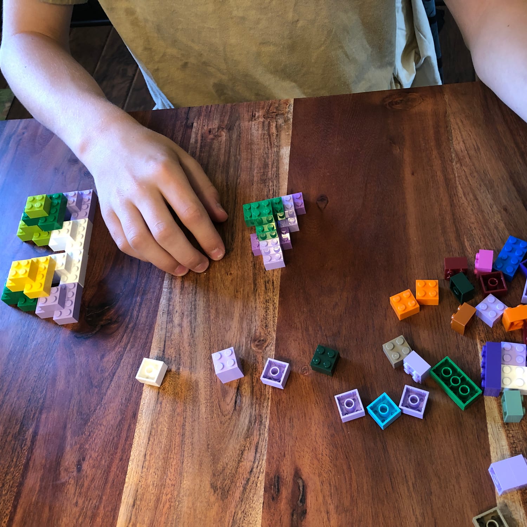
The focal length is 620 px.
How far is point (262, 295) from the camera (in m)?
0.35
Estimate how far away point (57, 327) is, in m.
0.36
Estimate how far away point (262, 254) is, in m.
0.36
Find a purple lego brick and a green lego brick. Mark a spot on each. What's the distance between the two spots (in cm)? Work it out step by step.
Purple lego brick: pixel (490, 369), depth ~ 31.0 cm
Green lego brick: pixel (455, 383), depth ~ 30.9 cm
Offset across the image ~ 1.9 cm
Depth offset = 31.0 - 30.9 = 0.1 cm
Straight-line distance = sqrt(offset across the image**2 + depth offset**2) = sqrt(1.9**2 + 0.1**2) = 1.9 cm
